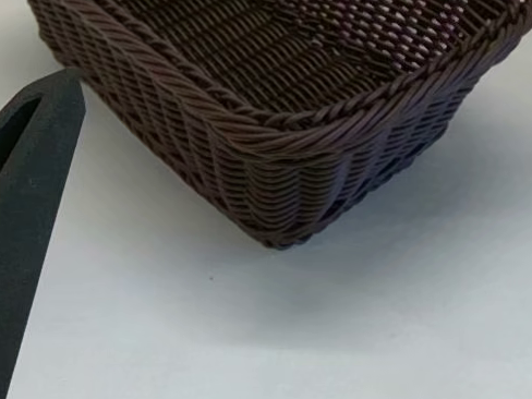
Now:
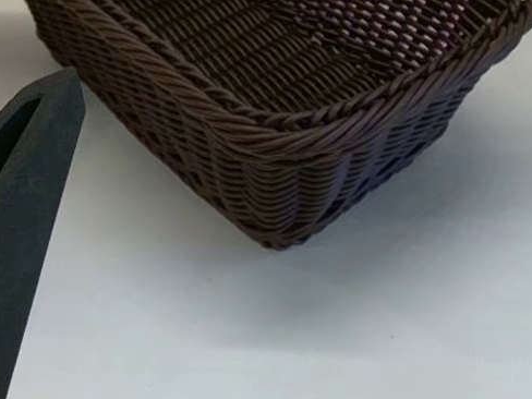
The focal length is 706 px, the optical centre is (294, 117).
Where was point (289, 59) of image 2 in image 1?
[290, 60]
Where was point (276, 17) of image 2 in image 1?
[277, 19]
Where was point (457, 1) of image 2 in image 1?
[456, 3]
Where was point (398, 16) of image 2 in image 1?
[398, 18]
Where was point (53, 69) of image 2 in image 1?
[55, 69]
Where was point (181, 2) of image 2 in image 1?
[182, 4]
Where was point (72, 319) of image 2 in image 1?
[74, 318]
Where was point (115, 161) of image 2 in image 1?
[115, 161]
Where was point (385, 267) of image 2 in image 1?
[385, 266]
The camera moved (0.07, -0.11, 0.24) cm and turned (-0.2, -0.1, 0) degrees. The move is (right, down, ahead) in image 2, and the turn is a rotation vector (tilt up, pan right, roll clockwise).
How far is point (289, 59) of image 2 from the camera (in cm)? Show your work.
Same point in image 1: (290, 60)
Lens distortion: small
With the camera's turn undone = (290, 60) rotated by (0.2, 0.1, 0) degrees = (291, 58)
Shift in x = 291 - 289 = 2 px, too small to triangulate
Estimated depth ≈ 42.5 cm
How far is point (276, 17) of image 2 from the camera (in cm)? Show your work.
Same point in image 1: (277, 19)
Lens distortion: small
With the camera's turn undone = (277, 19) rotated by (0.2, 0.1, 0) degrees = (278, 16)
Shift in x = 278 - 276 = 2 px, too small to triangulate
Estimated depth ≈ 45.6 cm
